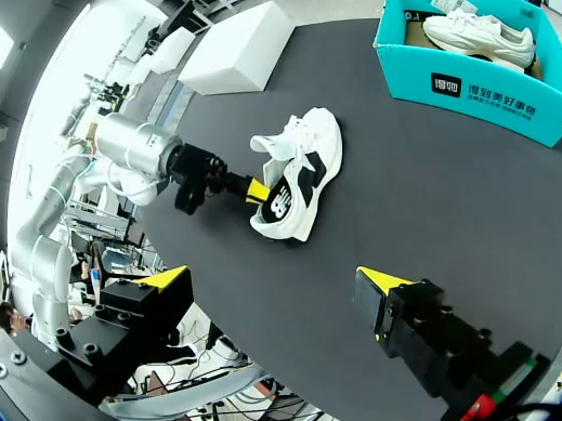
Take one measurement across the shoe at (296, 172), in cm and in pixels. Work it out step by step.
Real span ~ 24.1 cm
Edges: (296, 118), (296, 238)
Span in pixels = 238 - 118 = 120 px
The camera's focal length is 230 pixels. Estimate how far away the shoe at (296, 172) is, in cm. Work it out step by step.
Distance from the camera = focal length * real span / span in pixels = 230 * 24.1 / 120 = 46.2 cm
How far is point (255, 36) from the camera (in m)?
0.559
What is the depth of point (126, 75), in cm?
294.6
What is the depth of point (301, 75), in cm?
58.4
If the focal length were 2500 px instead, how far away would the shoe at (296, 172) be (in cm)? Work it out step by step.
Distance from the camera = focal length * real span / span in pixels = 2500 * 24.1 / 120 = 502.1 cm
